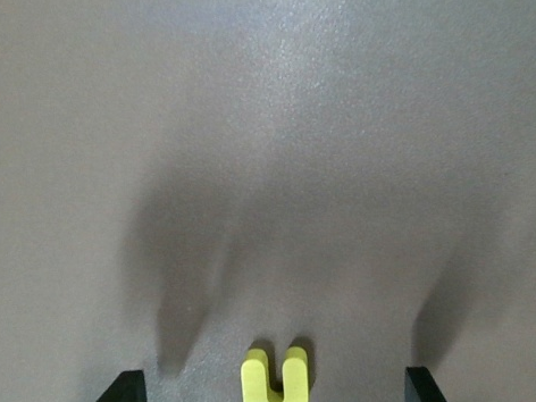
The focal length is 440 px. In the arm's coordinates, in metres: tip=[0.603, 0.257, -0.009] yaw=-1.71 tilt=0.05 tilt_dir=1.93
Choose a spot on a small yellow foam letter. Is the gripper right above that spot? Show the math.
Small yellow foam letter: pixel (273, 393)
Where the gripper would land: (276, 375)
Offset right in the picture ≈ -0.001 m
Offset up in the picture ≈ -0.003 m
Picture right, in the arm's axes = (cos(yaw), sin(yaw)) = (cos(-1.71), sin(-1.71)) = (-0.139, -0.990)
Picture up, in the arm's axes = (-sin(yaw), cos(yaw)) = (0.990, -0.139)
Move = offset right * picture right + offset up * picture up = -0.001 * (-0.139, -0.990) + (-0.003) * (0.990, -0.139) = (-0.003, 0.001) m
Target = tip + move = (0.603, 0.257) + (-0.003, 0.001) = (0.600, 0.258) m
Length of the move = sqrt((-0.003)^2 + 0.001^2) = 0.003 m
Lined up (within 0.02 m)? 0.003 < 0.02, so yes
